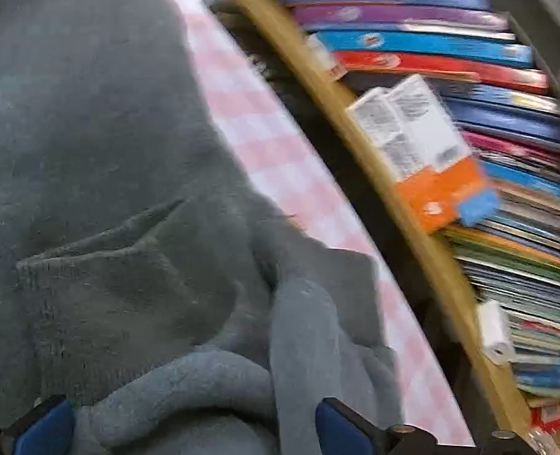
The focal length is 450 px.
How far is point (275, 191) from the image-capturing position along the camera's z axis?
0.347 m

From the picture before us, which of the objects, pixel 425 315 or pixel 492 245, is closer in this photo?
pixel 492 245

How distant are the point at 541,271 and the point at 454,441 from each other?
198 mm

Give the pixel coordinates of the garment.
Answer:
[36, 133]

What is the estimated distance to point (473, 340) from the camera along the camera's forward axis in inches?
16.46

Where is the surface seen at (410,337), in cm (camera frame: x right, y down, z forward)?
(12.1, 9.5, 39.5)

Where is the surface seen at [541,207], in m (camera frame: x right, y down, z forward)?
(0.273, -0.030, 0.420)

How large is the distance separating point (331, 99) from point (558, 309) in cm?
32.4

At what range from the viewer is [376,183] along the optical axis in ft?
1.446

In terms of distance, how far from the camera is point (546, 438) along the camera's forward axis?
0.427 meters

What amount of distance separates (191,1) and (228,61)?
0.093m

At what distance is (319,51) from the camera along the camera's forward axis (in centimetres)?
46.4

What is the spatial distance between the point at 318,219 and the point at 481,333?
0.210 m

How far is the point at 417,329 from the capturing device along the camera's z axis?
0.413m

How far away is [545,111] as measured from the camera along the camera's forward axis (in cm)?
40.1

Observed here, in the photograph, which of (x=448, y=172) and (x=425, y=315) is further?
(x=425, y=315)

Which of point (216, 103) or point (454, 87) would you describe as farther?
point (454, 87)

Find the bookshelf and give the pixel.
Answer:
(441,232)

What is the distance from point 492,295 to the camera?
0.459 meters
